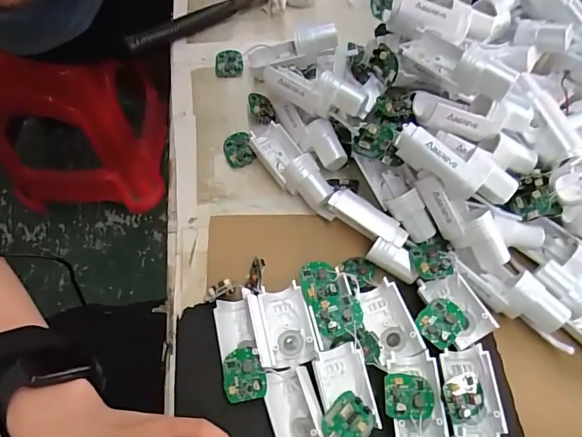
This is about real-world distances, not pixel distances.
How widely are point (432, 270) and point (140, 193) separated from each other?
2.948 feet

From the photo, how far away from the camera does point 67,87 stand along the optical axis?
818mm

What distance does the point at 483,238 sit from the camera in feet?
1.085

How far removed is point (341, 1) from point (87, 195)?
796 millimetres

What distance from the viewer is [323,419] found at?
0.280 metres

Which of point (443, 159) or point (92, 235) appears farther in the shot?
point (92, 235)

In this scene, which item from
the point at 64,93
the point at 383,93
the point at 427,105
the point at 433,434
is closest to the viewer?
the point at 433,434

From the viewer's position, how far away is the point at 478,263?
350mm

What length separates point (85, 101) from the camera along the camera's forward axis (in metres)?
0.861

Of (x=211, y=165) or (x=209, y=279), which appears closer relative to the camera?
(x=209, y=279)

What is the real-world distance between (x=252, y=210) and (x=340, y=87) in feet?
0.426

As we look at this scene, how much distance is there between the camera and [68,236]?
113.3cm

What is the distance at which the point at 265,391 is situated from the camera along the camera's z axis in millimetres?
301

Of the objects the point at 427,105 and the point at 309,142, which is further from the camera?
the point at 309,142

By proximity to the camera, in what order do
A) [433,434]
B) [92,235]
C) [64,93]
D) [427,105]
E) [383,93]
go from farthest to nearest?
[92,235] > [64,93] > [383,93] > [427,105] > [433,434]

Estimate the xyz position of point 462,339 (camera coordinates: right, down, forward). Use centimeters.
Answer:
(13.1, 9.2, 33.2)

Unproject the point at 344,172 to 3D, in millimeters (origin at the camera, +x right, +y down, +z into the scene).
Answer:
(50, -43, 402)

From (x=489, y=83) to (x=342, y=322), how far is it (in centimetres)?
21.1

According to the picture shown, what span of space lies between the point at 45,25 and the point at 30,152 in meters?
0.745

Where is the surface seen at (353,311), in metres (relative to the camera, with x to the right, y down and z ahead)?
(0.045, 0.067, 0.315)

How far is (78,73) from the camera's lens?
2.629ft

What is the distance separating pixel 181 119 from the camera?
0.436 m

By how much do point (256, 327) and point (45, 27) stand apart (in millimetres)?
629
